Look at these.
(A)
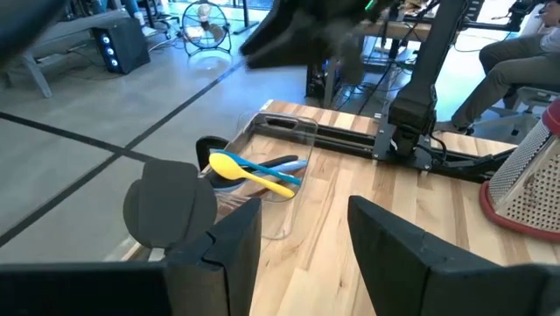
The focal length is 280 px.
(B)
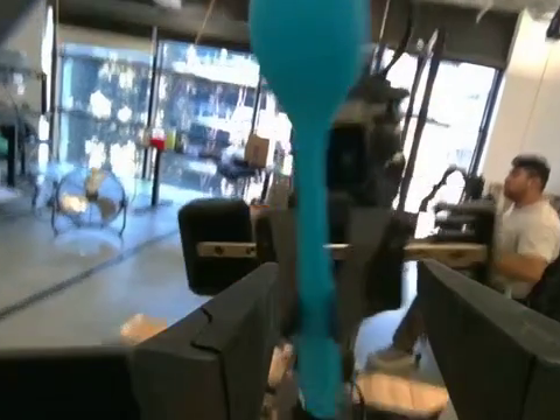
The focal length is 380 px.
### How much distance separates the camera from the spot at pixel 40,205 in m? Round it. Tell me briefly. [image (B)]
Looks like 4.1m.

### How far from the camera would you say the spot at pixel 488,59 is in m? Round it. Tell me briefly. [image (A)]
The spot at pixel 488,59 sits about 1.9m away.

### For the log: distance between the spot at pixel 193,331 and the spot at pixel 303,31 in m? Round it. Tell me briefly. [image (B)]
Just about 0.1m.

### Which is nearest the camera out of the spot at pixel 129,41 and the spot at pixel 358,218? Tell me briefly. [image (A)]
The spot at pixel 358,218, by the look of it.

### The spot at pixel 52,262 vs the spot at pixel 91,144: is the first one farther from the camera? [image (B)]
No

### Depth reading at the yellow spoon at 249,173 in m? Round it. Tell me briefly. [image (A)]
0.5m, roughly.

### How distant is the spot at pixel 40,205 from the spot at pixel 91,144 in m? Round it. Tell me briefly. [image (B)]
About 1.2m apart.

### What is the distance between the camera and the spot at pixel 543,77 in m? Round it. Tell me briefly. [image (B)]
3.6m.

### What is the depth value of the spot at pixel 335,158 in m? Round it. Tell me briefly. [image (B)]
Roughly 0.2m from the viewpoint.

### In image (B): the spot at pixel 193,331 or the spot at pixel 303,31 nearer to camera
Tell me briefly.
The spot at pixel 193,331 is closer.

